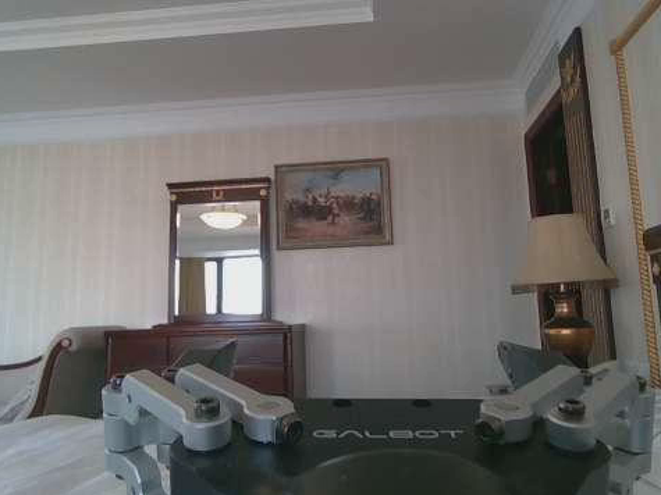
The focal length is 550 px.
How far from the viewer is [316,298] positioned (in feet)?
11.882

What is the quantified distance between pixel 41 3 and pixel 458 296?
2.901 metres

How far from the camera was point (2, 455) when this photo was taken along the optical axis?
4.531ft

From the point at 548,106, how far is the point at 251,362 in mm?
2211

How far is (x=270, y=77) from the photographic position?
135.64 inches

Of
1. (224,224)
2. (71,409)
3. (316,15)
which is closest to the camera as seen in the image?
(316,15)

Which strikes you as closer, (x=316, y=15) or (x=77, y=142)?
(x=316, y=15)

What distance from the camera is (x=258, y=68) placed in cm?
333.1

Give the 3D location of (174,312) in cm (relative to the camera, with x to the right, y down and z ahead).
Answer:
(-103.1, 42.7, 366.0)

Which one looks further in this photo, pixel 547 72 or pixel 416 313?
pixel 416 313

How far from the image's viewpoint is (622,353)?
220.3 cm

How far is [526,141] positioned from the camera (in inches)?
135.52

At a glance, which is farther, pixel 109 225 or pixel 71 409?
pixel 109 225

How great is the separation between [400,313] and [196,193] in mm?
1595

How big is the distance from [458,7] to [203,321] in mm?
2458

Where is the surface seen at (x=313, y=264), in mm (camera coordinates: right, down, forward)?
(-108, 113, 3650)

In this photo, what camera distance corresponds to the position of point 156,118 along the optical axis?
3.878 metres

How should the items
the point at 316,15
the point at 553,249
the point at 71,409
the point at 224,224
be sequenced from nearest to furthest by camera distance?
the point at 553,249
the point at 316,15
the point at 71,409
the point at 224,224

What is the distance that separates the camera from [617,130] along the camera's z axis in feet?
7.030

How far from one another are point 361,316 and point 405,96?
1.522 m

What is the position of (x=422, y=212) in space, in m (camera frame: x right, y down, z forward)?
(0.611, -0.238, 3.608)

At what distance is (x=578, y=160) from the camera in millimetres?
2554

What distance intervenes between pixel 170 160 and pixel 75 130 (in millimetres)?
758
